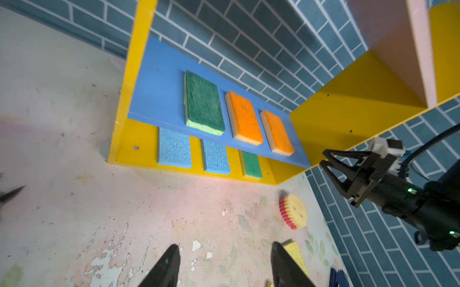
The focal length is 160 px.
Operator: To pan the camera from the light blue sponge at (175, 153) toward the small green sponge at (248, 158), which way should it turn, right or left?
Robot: right
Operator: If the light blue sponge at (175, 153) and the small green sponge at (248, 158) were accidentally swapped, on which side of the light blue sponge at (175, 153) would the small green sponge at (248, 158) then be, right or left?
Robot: left
